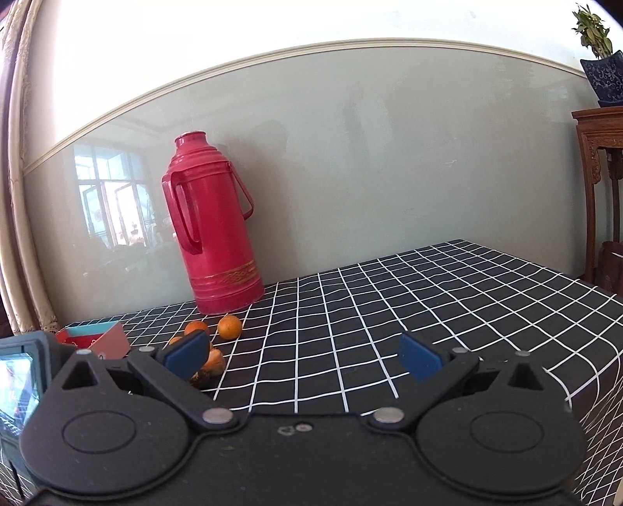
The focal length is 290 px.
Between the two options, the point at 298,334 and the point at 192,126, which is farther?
the point at 192,126

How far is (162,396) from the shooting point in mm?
62

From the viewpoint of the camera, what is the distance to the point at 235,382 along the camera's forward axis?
301mm

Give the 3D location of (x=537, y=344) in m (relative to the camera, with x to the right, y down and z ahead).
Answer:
(0.237, 0.081, 0.215)

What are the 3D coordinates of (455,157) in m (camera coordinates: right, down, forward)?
(0.374, -0.266, 0.615)

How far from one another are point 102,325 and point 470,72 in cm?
104.3

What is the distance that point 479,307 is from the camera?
1.068ft

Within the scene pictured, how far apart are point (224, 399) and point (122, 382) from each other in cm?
22.7

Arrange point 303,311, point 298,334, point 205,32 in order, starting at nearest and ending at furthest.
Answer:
point 298,334 → point 303,311 → point 205,32

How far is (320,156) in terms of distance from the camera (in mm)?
613

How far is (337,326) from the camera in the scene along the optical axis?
1.264 ft

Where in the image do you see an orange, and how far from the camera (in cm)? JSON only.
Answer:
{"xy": [230, 327], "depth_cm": 40.4}

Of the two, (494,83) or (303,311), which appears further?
(494,83)

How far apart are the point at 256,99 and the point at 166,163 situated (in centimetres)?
25.9

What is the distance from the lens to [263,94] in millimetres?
579

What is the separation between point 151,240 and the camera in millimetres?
643

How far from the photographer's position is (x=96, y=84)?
1.797ft

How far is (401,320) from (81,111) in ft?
3.126

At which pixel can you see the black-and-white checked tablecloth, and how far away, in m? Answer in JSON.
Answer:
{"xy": [428, 304], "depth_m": 0.379}

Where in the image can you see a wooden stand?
(595,175)
